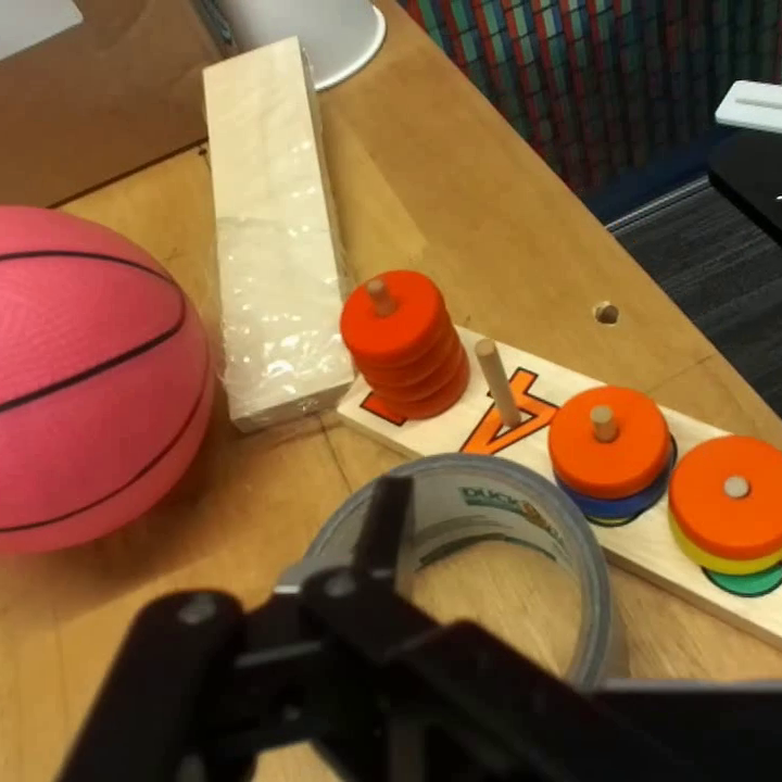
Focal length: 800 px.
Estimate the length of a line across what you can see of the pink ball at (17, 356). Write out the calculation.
Real size ~ 10.6 cm
Endpoints: (2, 550), (30, 207)
Size in the image = sqrt((30 - 2)**2 + (550 - 207)**2) = 344 px
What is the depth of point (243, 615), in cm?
10.7
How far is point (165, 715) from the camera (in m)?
0.087
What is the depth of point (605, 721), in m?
0.080
